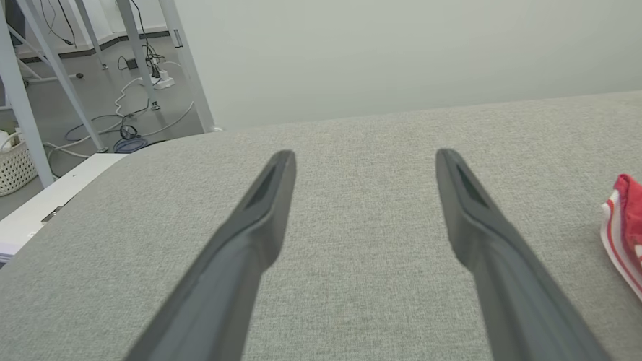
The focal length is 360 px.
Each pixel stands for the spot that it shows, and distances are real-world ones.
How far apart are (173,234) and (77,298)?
0.083m

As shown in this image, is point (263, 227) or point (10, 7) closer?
point (263, 227)

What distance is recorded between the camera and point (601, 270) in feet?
0.744

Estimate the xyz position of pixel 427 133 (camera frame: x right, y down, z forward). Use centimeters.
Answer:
(12.6, -5.5, 40.3)

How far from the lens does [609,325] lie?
0.201 m

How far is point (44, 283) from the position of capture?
0.323m

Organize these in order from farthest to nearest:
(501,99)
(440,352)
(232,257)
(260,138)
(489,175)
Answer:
1. (501,99)
2. (260,138)
3. (489,175)
4. (440,352)
5. (232,257)

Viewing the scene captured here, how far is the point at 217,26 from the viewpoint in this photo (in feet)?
2.158

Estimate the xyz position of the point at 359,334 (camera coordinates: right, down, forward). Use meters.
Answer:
(0.025, 0.095, 0.229)

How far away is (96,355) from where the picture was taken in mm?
254

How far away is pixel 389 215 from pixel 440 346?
11.2 cm

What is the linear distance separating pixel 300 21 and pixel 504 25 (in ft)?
1.271

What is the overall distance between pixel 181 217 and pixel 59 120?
1830 mm

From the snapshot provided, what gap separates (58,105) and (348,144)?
2.137 metres

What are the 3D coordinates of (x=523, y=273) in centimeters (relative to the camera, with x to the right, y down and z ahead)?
(3.9, 1.8, 6.7)

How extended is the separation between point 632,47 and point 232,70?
80.2 centimetres

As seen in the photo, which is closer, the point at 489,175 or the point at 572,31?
the point at 489,175

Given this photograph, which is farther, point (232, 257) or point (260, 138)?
point (260, 138)

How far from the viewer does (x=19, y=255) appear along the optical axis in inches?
15.00

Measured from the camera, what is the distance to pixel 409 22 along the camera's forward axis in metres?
0.616

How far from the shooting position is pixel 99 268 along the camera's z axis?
1.056ft

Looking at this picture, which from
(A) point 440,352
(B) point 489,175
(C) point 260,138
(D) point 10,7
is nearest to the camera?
(A) point 440,352

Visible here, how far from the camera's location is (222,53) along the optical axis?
0.691 metres
